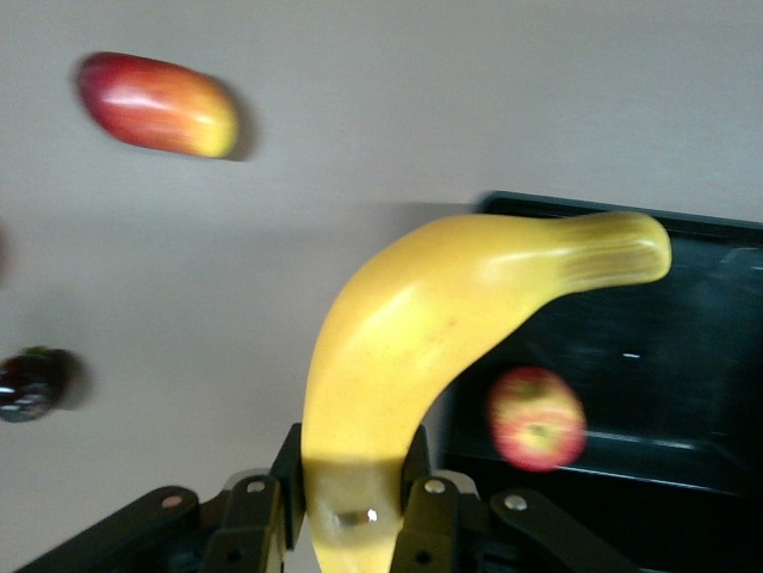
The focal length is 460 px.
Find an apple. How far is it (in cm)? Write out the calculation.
Position in the image: (537, 417)
Edge pixels: (537, 368), (537, 470)
Size in pixels = 470 - 368 = 102 px
True size: about 7.5 cm
Distance = focal length * true size / size in pixels = 460 * 7.5 / 102 = 33.8 cm
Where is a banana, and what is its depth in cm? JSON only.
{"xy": [448, 289], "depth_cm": 11.3}
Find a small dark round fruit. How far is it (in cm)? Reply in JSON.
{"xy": [32, 376], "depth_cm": 39.8}
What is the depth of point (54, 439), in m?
0.456
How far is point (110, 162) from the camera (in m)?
0.389
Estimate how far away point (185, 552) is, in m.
0.105
